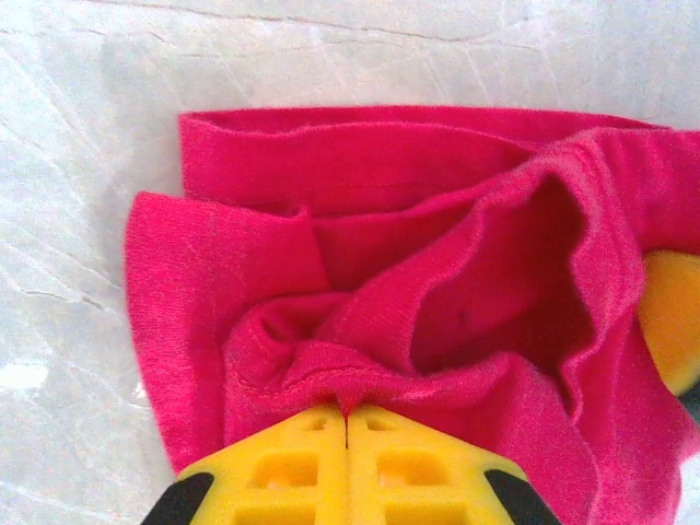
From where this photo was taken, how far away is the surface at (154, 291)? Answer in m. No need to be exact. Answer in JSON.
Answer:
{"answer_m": 0.10}
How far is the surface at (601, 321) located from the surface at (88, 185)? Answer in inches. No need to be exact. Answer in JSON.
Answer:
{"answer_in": 5}
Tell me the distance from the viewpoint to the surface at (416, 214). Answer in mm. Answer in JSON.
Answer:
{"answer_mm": 111}
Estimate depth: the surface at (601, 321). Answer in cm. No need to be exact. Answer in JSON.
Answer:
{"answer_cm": 12}
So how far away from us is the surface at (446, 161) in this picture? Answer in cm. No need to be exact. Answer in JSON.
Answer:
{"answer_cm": 11}
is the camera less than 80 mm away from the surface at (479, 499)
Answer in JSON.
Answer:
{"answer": true}
